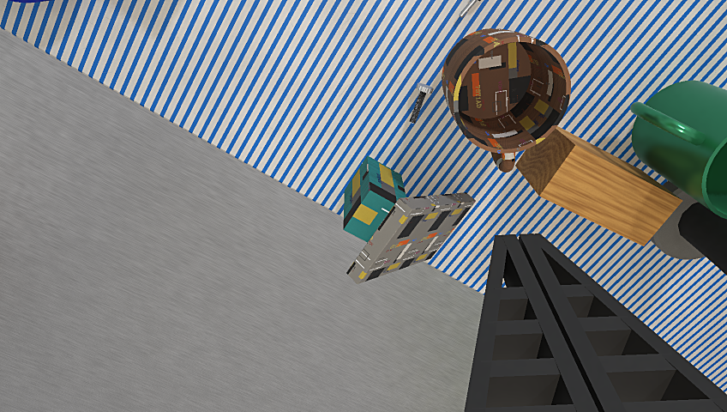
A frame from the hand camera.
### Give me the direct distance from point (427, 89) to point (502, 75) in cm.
6.5 cm.

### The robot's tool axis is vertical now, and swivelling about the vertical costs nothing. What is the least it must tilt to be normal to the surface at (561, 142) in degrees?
90°.

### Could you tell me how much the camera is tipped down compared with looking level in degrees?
64°.

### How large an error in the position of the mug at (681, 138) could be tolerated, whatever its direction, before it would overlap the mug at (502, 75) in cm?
6.6 cm.

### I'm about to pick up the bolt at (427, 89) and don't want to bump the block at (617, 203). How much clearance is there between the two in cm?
10.5 cm.

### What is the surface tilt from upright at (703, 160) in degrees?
1°.

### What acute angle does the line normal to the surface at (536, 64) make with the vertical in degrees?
85°.

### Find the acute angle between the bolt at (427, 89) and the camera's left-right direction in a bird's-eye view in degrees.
72°.

